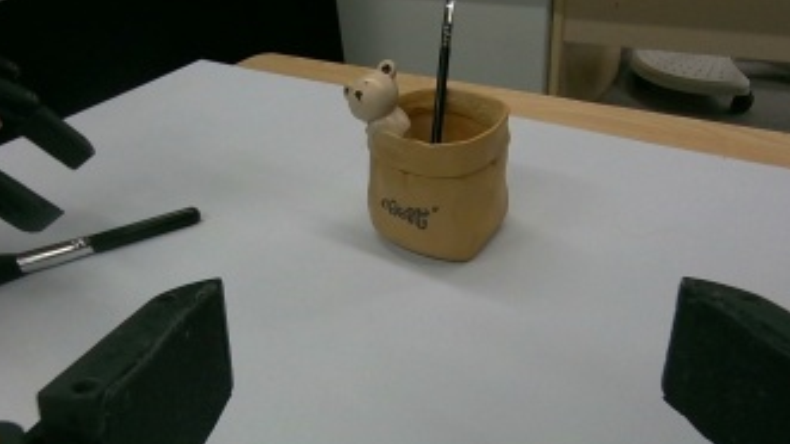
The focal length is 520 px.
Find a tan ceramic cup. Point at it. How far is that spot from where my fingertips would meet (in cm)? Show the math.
Where the fingertips would meet: at (440, 299), depth ≈ 11.2 cm
Tan ceramic cup: at (437, 182), depth ≈ 26.8 cm
Forward = object depth − fingertip depth = 26.8 − 11.2 = 15.6 cm
Right of the fingertips ≈ 1.1 cm
Down from the fingertips ≈ -5.1 cm
Total distance = √(forward² + right² + down²) = √(15.6² + 1.1² + (-5.1)²) = 16.4 cm
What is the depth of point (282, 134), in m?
0.465
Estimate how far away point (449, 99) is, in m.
0.305
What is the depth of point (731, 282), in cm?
26.6
